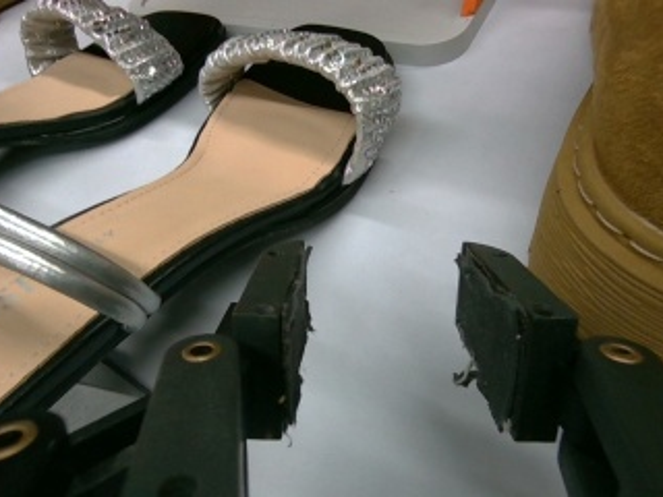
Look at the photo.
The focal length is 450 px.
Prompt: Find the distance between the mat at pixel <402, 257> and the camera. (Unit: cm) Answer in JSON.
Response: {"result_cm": 16.2}

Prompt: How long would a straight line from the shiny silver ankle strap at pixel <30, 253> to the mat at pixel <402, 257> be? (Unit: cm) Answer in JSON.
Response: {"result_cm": 11.1}

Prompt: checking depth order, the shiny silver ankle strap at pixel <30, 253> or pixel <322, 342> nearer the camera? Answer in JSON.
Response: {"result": "shiny silver ankle strap at pixel <30, 253>"}

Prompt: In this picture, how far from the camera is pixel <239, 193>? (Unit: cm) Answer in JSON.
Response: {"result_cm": 16.1}

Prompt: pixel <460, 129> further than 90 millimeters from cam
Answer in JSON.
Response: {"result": true}

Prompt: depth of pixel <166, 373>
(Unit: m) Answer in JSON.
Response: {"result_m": 0.065}

